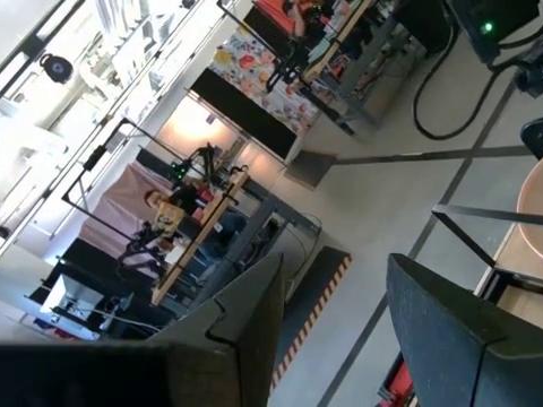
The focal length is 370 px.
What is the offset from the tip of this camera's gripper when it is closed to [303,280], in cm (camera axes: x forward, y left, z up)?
(297.3, -25.7, -63.4)

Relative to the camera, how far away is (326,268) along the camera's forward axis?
288.1 centimetres

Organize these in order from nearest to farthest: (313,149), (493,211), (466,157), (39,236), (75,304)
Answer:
(493,211) < (466,157) < (75,304) < (39,236) < (313,149)

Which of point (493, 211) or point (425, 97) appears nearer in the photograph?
point (493, 211)

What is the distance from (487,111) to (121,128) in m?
3.550

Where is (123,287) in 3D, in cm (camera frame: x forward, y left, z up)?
(337.8, 130.2, -75.1)

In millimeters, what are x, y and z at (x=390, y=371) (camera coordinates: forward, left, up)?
(1162, -392, -552)

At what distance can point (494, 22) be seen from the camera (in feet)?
1.099

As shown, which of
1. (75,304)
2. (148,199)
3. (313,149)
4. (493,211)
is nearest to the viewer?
(493,211)

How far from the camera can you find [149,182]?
364.6cm

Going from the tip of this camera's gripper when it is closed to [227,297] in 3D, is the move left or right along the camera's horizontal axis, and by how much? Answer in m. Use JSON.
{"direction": "left", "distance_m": 0.029}

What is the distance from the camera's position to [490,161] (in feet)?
6.595

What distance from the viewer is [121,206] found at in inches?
140.12

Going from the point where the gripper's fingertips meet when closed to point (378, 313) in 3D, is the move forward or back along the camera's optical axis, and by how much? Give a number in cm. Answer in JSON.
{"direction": "forward", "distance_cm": 193.6}

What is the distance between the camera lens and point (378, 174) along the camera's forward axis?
3114 mm

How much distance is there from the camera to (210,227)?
10.615 ft

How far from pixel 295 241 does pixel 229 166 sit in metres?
1.038

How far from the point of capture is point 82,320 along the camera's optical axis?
3294mm

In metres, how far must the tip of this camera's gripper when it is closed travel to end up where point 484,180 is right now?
2.197

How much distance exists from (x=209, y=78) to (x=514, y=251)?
4385 millimetres

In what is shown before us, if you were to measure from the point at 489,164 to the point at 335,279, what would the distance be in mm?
1298

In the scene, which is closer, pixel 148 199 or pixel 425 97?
pixel 425 97

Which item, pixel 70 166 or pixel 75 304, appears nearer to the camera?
pixel 75 304

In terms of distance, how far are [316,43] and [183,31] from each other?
175.2cm

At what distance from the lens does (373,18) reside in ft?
12.071

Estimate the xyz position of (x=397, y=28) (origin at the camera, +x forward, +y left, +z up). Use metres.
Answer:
(3.908, -1.388, 1.923)

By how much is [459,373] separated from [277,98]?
4.662 m
